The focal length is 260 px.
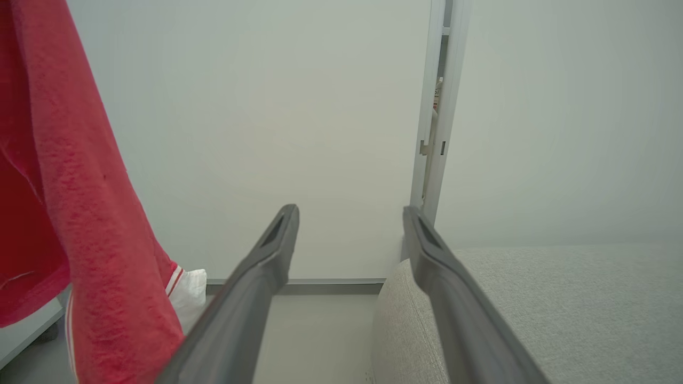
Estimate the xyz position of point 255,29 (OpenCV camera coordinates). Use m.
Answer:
(-0.179, -0.336, 0.537)

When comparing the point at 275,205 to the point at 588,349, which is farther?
the point at 275,205

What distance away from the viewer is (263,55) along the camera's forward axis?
1.820 ft

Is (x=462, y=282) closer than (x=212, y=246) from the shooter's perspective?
Yes

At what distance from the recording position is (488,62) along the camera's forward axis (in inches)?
22.15

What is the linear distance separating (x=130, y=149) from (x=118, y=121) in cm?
6.7

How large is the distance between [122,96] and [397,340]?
28.98 inches

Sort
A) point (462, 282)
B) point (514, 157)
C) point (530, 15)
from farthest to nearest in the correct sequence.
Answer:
point (514, 157), point (530, 15), point (462, 282)

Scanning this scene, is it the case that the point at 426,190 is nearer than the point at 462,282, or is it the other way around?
the point at 462,282

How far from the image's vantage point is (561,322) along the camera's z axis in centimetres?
28.5

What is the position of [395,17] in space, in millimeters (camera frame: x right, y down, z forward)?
(112, -358, 535)

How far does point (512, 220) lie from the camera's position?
69.7 cm

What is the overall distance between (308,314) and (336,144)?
0.473 meters

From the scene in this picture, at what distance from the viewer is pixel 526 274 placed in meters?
0.370

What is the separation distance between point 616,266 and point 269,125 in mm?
681

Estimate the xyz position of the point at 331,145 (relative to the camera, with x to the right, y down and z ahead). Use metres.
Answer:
(-0.024, -0.108, 0.628)

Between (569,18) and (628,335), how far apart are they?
604 millimetres

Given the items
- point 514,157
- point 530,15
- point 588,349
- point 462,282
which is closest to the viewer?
point 462,282

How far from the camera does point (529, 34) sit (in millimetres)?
538

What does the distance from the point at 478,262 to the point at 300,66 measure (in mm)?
514

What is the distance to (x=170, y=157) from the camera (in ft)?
2.044

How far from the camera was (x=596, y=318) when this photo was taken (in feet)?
0.929

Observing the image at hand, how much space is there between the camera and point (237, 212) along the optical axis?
2.234 ft
